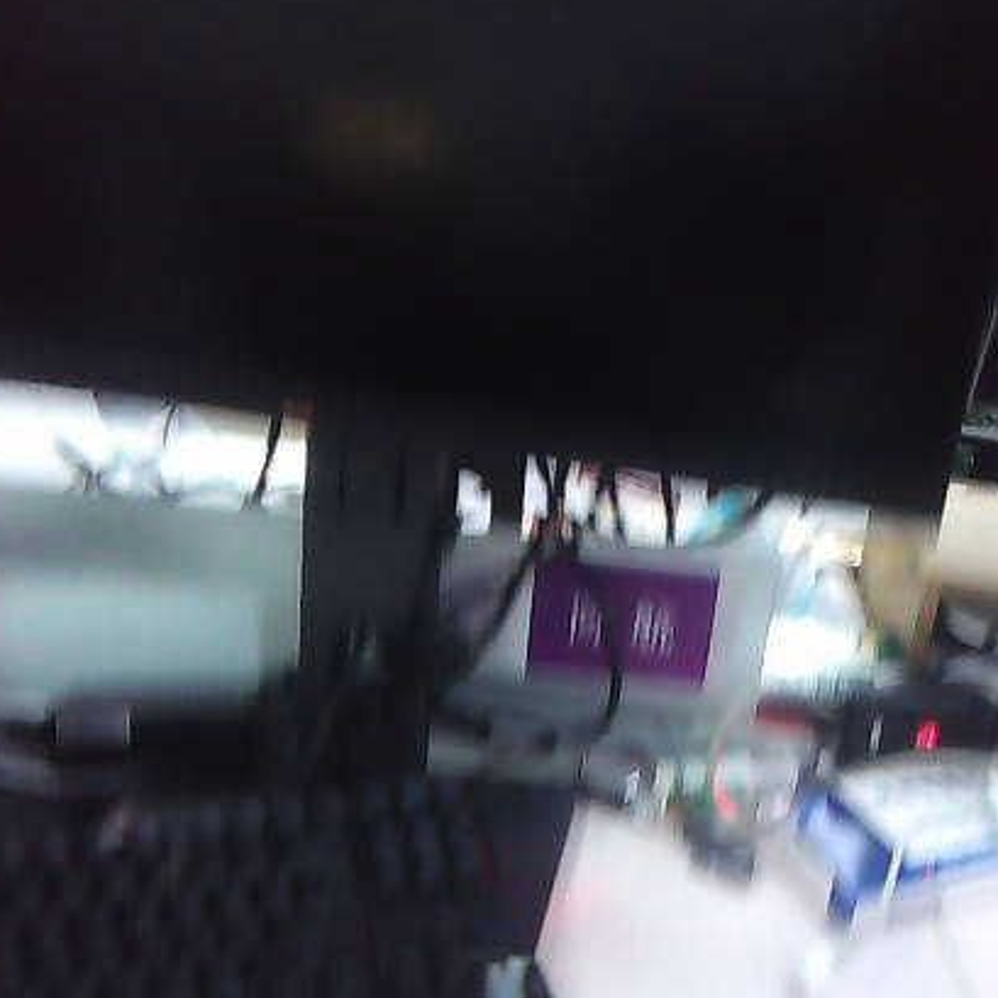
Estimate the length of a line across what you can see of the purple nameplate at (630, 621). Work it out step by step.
True size ~ 10.8 cm
Opposite edges: (530, 613), (710, 629)
Apparent size = sqrt((710 - 530)**2 + (629 - 613)**2) = 181 px
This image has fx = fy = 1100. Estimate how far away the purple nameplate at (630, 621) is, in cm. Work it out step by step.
Depth = focal length * true size / apparent size = 1100 * 10.8 / 181 = 65.6 cm
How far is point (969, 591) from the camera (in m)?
0.738
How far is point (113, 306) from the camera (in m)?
0.464
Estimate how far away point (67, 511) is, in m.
0.641
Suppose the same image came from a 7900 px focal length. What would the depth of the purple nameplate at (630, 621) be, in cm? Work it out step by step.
Depth = focal length * true size / apparent size = 7900 * 10.8 / 181 = 471.4 cm
